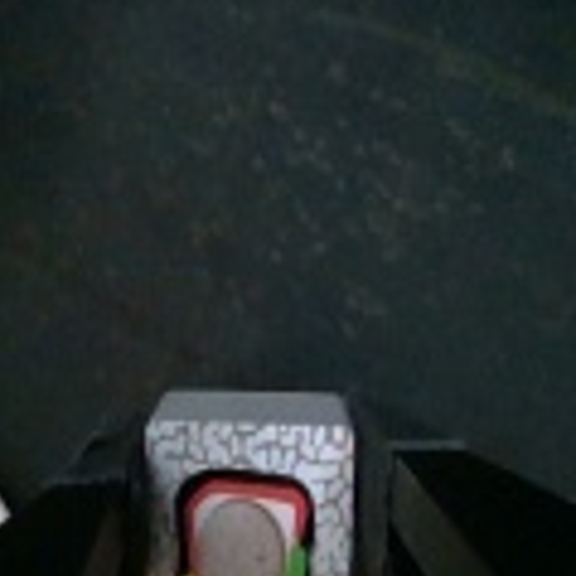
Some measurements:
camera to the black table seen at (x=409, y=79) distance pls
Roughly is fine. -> Around 18 cm.
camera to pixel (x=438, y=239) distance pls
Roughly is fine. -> Around 18 cm.
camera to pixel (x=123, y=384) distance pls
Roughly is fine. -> Around 19 cm.
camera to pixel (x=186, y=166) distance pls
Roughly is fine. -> Around 19 cm.
